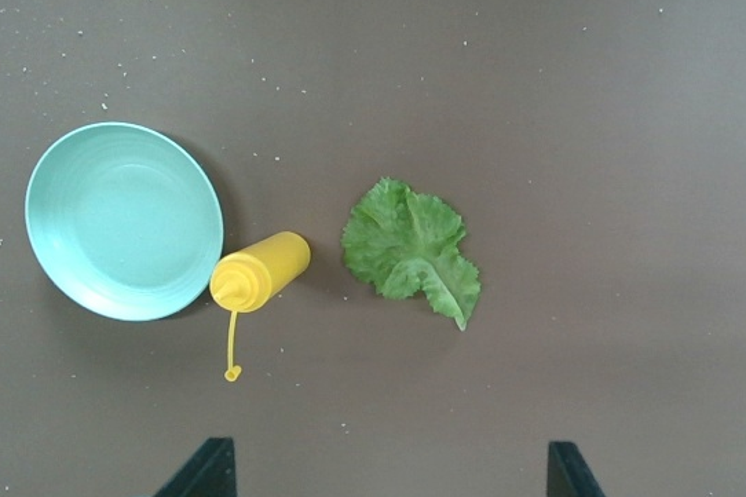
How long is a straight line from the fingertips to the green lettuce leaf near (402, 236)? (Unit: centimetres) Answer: 38.4 cm.
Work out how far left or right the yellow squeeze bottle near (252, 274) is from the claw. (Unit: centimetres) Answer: Left 12.3 cm.
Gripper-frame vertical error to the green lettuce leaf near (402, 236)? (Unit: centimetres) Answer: Up 4.0 cm.
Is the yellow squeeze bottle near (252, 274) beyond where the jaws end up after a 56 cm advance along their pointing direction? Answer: No.
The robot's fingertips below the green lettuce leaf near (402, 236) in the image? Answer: Yes.
